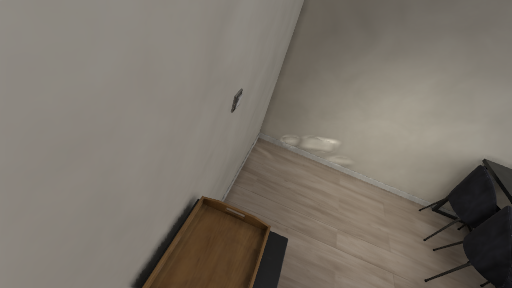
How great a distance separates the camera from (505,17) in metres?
1.65

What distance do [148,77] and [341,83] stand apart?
2.09m

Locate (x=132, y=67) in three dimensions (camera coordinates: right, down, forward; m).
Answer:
(-0.183, -0.113, 0.363)

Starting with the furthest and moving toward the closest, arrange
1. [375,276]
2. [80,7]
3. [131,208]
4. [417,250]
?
[417,250] > [375,276] > [131,208] > [80,7]

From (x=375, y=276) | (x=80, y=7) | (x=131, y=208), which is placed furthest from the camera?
(x=375, y=276)

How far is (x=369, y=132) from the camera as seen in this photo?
239.3 cm

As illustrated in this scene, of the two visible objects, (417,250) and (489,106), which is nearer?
(489,106)

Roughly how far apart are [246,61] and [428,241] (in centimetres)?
244.7

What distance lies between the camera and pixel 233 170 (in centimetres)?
195.4

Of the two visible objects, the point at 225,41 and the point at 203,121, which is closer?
the point at 225,41

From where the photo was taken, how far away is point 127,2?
30.7 centimetres

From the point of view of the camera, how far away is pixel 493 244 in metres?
1.59

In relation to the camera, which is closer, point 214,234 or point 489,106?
point 214,234

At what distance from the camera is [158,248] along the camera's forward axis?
851 millimetres

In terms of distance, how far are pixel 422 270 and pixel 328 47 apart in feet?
6.63

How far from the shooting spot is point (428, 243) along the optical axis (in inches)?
89.47

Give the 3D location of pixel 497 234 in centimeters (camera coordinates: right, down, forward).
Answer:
(156.9, 58.8, 159.0)

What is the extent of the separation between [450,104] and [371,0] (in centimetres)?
108.6

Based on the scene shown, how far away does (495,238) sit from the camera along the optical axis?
159.3cm

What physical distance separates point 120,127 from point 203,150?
20.19 inches

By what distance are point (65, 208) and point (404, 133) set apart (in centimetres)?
256.8

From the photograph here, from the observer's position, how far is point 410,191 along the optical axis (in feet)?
8.62

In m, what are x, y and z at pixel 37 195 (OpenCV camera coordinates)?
(-0.262, 0.062, 0.294)
